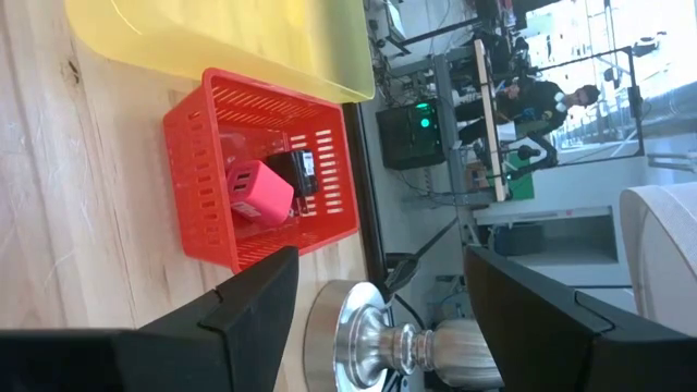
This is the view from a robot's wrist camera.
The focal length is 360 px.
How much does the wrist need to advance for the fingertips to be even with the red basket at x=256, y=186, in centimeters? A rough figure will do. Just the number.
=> 13
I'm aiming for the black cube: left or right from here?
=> left
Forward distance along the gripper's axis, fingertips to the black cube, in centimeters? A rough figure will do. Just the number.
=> 18
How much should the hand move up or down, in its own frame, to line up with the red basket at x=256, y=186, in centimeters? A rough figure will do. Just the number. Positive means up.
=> -2
